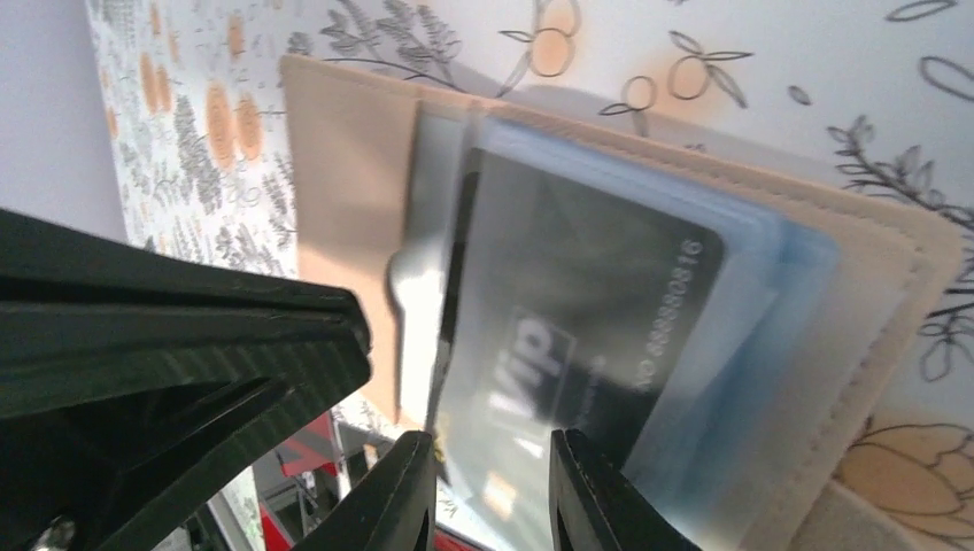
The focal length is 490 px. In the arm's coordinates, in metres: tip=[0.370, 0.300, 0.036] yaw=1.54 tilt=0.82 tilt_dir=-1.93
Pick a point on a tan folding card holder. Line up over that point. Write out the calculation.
Tan folding card holder: pixel (356, 109)
Going straight down, the gripper lands at: (538, 434)
Gap right in the picture ≈ -0.062 m
Gap up in the picture ≈ 0.071 m
Picture right, in the arm's axes = (cos(yaw), sin(yaw)) = (cos(1.54), sin(1.54)) = (0.031, 1.000)
Picture up, in the arm's axes = (-sin(yaw), cos(yaw)) = (-1.000, 0.031)
Move = gap right · picture right + gap up · picture up = -0.062 · (0.031, 1.000) + 0.071 · (-1.000, 0.031) = (-0.073, -0.060) m
Goal = tip + move = (0.370, 0.300) + (-0.073, -0.060) = (0.297, 0.240) m
Distance to move = √((-0.073)² + (-0.060)²) = 0.094 m
Lined up already (within 0.02 m)? 0.094 ≥ 0.02, so no
